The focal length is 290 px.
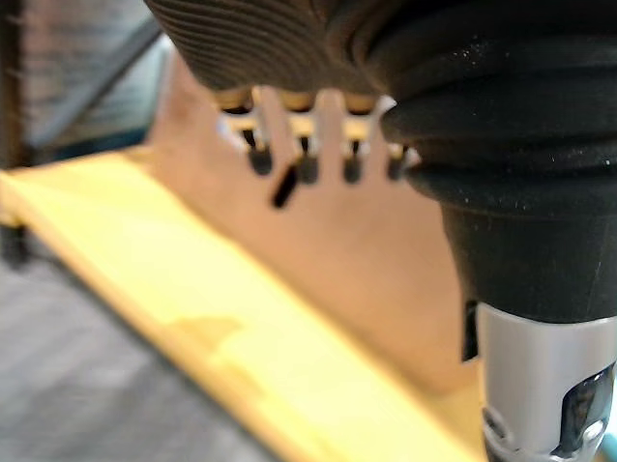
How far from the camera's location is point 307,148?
0.514 feet

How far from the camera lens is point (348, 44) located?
2.67 inches

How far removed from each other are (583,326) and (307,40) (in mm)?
93

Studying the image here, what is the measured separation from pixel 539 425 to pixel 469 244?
55mm

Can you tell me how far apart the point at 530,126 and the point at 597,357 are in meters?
0.055

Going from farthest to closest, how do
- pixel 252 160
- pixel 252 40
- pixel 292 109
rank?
1. pixel 252 160
2. pixel 292 109
3. pixel 252 40

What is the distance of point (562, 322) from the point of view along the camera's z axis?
0.059 meters

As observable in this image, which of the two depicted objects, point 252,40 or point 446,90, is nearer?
point 446,90

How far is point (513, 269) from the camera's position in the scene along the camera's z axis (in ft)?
0.197

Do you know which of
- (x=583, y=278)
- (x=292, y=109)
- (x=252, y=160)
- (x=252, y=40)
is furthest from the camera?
(x=252, y=160)

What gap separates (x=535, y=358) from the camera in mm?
64

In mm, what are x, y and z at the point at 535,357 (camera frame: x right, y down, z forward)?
(52, 29, 64)

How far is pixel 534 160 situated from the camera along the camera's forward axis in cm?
5.0

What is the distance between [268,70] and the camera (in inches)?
3.68

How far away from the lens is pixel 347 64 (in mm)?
76

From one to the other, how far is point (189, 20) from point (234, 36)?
0.042 ft

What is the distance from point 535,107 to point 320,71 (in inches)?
2.39

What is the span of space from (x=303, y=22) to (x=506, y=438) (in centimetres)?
12.7

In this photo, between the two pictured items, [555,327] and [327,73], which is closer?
[555,327]

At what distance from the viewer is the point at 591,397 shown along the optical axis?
66 mm

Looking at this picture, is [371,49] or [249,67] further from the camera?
[249,67]

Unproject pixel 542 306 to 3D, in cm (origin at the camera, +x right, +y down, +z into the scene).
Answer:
(5.0, 1.6, 6.0)

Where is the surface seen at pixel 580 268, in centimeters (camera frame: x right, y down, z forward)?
(5.2, 0.7, 5.4)
